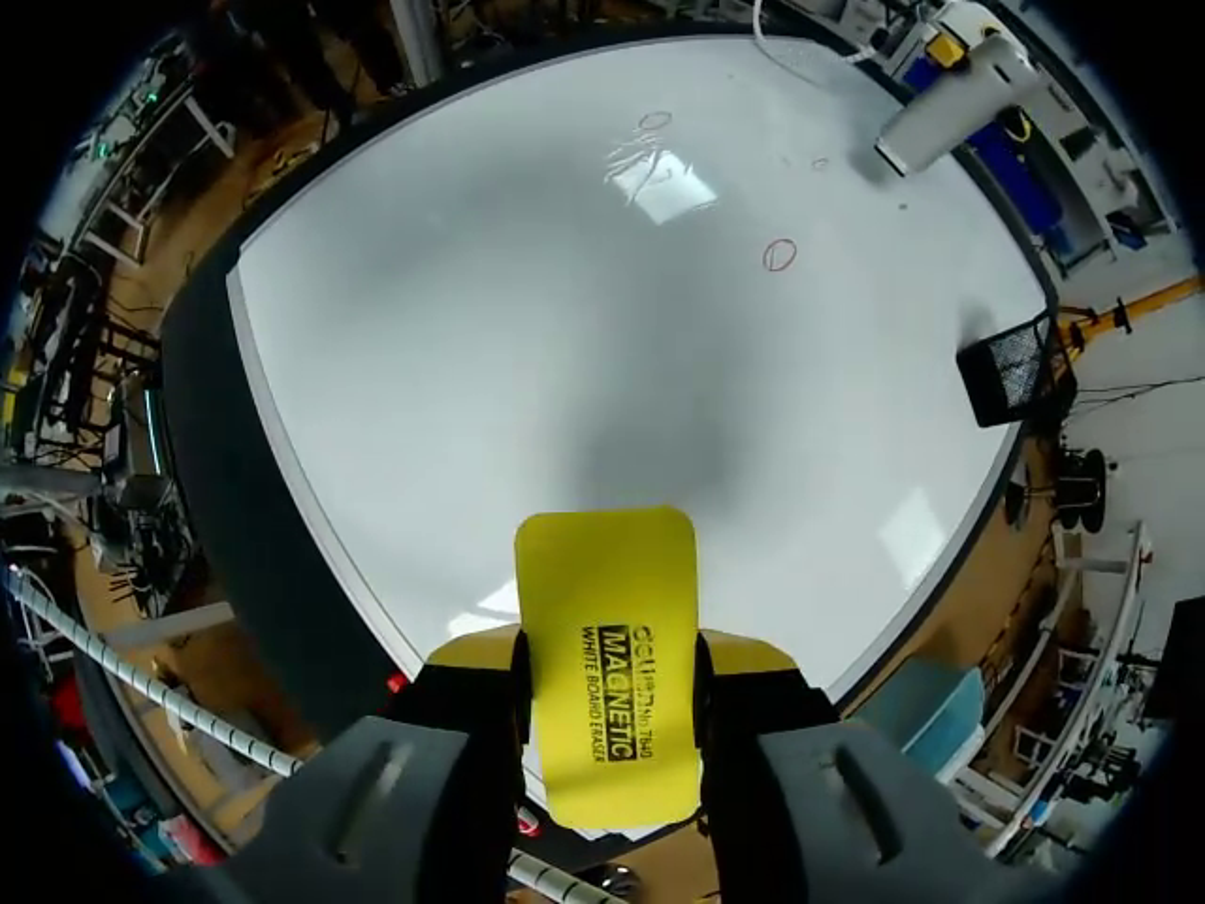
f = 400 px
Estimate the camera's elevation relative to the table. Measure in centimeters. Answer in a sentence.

The camera is at 21.0cm.

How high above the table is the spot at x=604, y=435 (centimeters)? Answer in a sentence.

It's 0.0cm up.

